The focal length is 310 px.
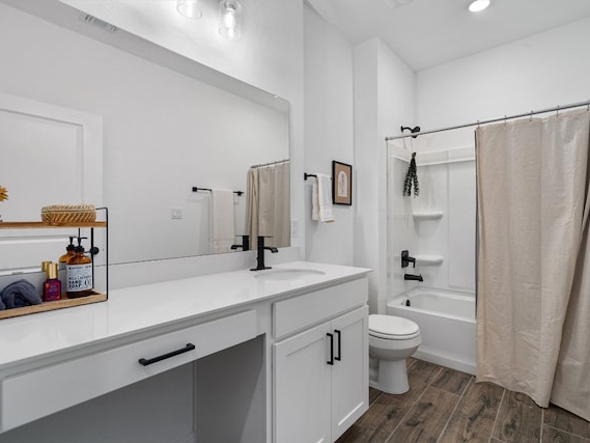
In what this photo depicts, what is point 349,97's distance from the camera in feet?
8.70

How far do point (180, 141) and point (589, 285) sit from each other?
2.38 m

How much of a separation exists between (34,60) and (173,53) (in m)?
0.53

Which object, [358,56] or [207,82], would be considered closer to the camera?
[207,82]

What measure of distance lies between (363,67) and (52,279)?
8.55 ft

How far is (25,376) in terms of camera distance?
2.18 feet

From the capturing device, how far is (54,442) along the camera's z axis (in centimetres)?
113

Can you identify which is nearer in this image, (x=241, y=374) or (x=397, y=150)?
(x=241, y=374)

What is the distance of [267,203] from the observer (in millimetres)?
1823

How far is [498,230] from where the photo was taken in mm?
2156

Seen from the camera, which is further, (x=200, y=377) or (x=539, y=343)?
(x=539, y=343)

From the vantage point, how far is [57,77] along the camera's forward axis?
1.10 meters

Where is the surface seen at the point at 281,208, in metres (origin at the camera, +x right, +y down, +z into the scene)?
(-0.08, -0.08, 1.92)

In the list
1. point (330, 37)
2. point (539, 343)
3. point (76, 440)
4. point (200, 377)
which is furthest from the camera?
point (330, 37)

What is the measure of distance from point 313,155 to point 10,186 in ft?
5.41

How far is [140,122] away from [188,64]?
0.39 meters

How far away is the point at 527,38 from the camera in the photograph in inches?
102

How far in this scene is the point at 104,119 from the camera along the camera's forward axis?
1.22 metres

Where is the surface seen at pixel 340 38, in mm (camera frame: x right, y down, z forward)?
(378, -1503, 2532)

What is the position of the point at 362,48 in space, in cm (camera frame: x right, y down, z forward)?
(59, -150, 265)

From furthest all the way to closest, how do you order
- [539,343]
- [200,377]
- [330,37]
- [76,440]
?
[330,37]
[539,343]
[200,377]
[76,440]

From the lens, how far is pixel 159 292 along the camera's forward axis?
121 cm

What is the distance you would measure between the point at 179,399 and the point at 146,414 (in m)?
0.15
